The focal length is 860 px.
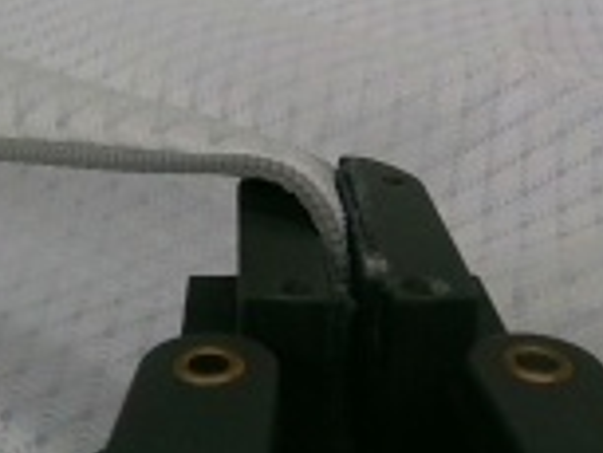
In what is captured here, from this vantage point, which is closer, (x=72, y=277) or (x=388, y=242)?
(x=388, y=242)

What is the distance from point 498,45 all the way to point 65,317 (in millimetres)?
108

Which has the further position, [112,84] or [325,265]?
[112,84]

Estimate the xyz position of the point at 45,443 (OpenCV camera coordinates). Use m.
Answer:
(-0.031, 0.026, 0.104)

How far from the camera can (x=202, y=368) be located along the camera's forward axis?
0.243 feet

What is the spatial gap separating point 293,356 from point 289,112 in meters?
0.10

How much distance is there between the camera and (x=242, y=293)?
0.261 feet

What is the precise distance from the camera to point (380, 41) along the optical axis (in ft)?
0.59

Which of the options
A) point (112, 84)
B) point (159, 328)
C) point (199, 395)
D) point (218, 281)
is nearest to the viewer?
point (199, 395)

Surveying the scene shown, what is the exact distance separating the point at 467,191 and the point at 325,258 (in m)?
0.08

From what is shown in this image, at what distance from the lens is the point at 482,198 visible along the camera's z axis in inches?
6.17

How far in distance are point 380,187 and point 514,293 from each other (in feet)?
0.16

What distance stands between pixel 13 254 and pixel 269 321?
0.228 feet

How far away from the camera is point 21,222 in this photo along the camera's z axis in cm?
13.9

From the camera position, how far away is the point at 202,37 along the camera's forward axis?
7.18 inches

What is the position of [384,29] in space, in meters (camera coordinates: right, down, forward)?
(0.018, -0.042, 0.184)

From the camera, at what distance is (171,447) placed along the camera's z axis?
2.45 inches

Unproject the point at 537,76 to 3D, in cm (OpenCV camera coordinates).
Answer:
(4.7, -3.0, 17.1)

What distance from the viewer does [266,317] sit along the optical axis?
79mm

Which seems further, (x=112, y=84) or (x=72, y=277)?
(x=112, y=84)

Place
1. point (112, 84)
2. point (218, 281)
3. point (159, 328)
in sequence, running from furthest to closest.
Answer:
point (112, 84), point (159, 328), point (218, 281)

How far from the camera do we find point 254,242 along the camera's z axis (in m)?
0.09
